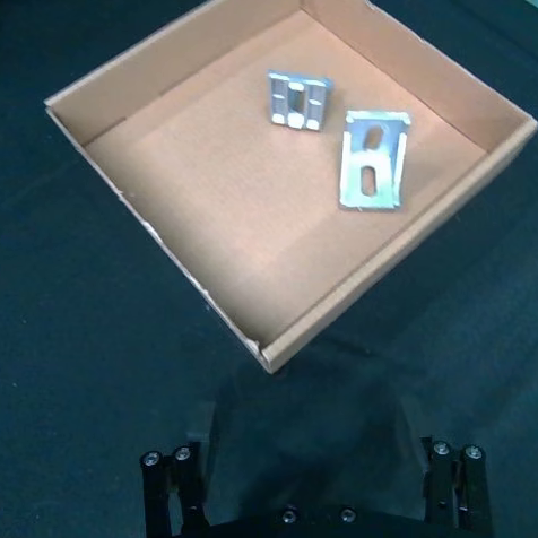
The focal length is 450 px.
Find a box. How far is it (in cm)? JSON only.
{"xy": [233, 191], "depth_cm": 27.7}
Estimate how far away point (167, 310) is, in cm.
25.2
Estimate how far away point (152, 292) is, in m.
0.256
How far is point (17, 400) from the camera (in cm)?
23.5
